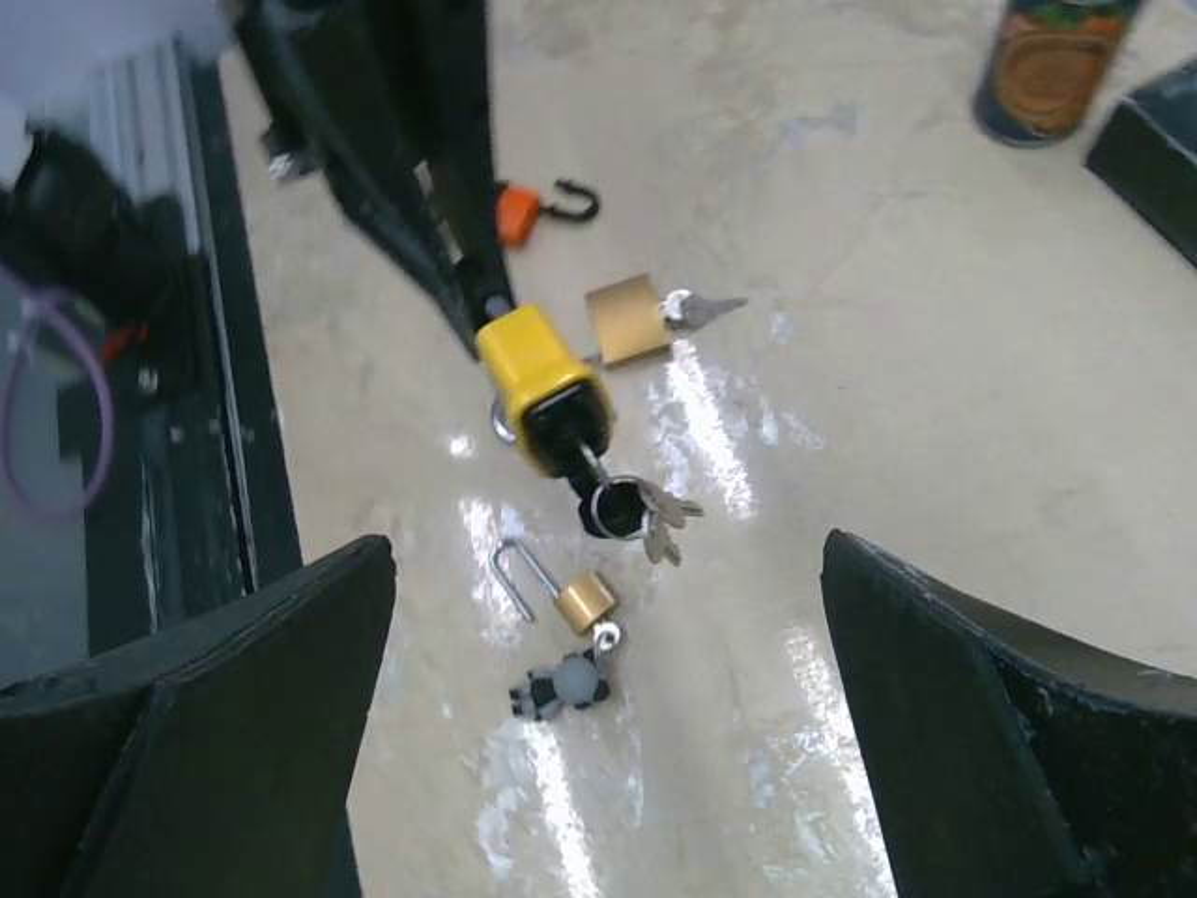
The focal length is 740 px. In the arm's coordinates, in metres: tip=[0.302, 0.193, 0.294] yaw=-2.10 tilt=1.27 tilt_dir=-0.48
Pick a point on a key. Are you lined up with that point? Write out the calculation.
Key: at (687, 309)
Spot straight below the gripper: (692, 685)
Gap right in the image ≈ 0.005 m
Gap up in the image ≈ 0.233 m
Image right, in the arm's axes = (cos(yaw), sin(yaw)) = (cos(-2.10), sin(-2.10)) = (-0.505, -0.863)
Image up, in the arm's axes = (-sin(yaw), cos(yaw)) = (0.863, -0.505)
Move = gap right × image right + gap up × image up = 0.005 × (-0.505, -0.863) + 0.233 × (0.863, -0.505) = (0.199, -0.122) m
Target = tip + move = (0.302, 0.193) + (0.199, -0.122) = (0.501, 0.071) m
Length of the move = √(0.199² + (-0.122)²) = 0.233 m
Lined up (within 0.02 m)? 0.233 ≥ 0.02, so no
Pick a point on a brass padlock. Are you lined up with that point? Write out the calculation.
Brass padlock: at (629, 326)
Spot straight below the gripper: (692, 685)
Gap right in the image ≈ -0.032 m
Gap up in the image ≈ 0.221 m
Image right, in the arm's axes = (cos(yaw), sin(yaw)) = (cos(-2.10), sin(-2.10)) = (-0.505, -0.863)
Image up, in the arm's axes = (-sin(yaw), cos(yaw)) = (0.863, -0.505)
Move = gap right × image right + gap up × image up = -0.032 × (-0.505, -0.863) + 0.221 × (0.863, -0.505) = (0.207, -0.084) m
Target = tip + move = (0.302, 0.193) + (0.207, -0.084) = (0.509, 0.109) m
Length of the move = √(0.207² + (-0.084)²) = 0.223 m
Lined up (within 0.02 m)? 0.223 ≥ 0.02, so no
